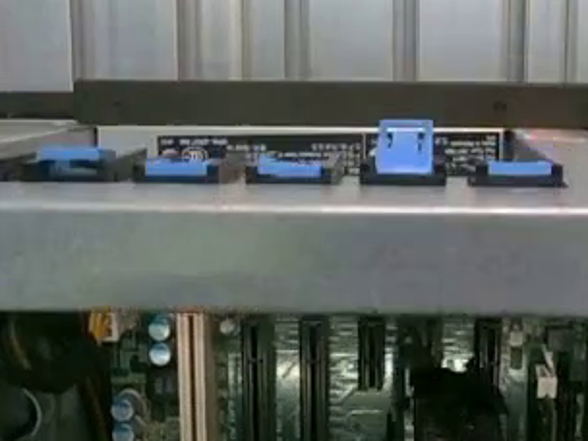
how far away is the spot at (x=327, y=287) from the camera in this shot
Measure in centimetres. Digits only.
11.6

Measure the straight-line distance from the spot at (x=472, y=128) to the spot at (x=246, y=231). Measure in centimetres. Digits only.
15.7

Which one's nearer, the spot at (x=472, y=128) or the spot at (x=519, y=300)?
spot at (x=519, y=300)

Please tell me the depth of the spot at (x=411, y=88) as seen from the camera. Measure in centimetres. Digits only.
25.9

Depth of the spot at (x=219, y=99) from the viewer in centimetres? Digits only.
27.0

